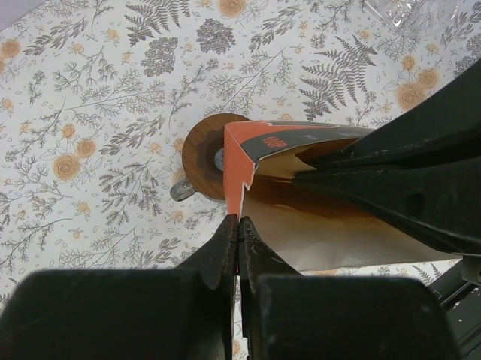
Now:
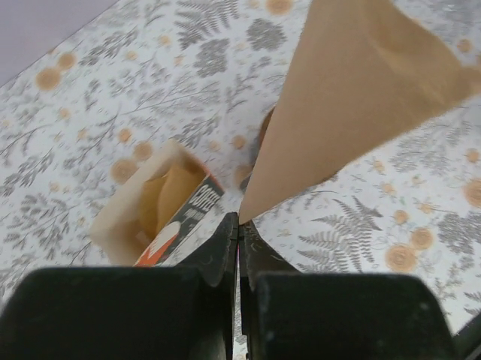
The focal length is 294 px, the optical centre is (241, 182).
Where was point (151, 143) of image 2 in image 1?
[94, 141]
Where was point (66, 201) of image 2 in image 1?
[7, 193]
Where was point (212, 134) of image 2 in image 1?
[155, 135]
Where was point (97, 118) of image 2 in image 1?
[41, 112]
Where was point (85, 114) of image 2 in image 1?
[29, 106]
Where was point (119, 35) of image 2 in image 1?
[66, 25]
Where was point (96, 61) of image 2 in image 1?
[42, 51]
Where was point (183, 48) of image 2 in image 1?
[131, 44]
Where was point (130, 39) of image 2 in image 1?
[77, 30]
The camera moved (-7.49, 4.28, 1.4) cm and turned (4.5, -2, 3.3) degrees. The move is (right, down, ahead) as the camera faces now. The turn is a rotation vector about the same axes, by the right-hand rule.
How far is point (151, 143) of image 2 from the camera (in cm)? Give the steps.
Same point in image 1: (94, 141)
Lens distortion: small
With the camera's turn undone = (94, 141) rotated by (-4.5, 2, -3.3) degrees = (106, 173)
Disparity in x = 106 - 151 = -45 px
Pixels from centre = 106 - 241 = -135 px
Depth = (focal length * move right - pixels from centre * move ahead) / disparity = (294 * (-7.49) - (-135) * 1.4) / (-45) = (-2202.06 - (-189)) / (-45) = -2013.06 / (-45) = 44.7 cm
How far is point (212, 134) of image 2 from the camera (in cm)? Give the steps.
Same point in image 1: (155, 135)
Lens distortion: small
With the camera's turn undone = (155, 135) rotated by (-4.5, 2, -3.3) degrees = (165, 163)
Disparity in x = 165 - 212 = -47 px
Pixels from centre = 165 - 241 = -76 px
Depth = (focal length * move right - pixels from centre * move ahead) / disparity = (294 * (-7.49) - (-76) * 1.4) / (-47) = (-2202.06 - (-106.4)) / (-47) = -2095.66 / (-47) = 44.6 cm
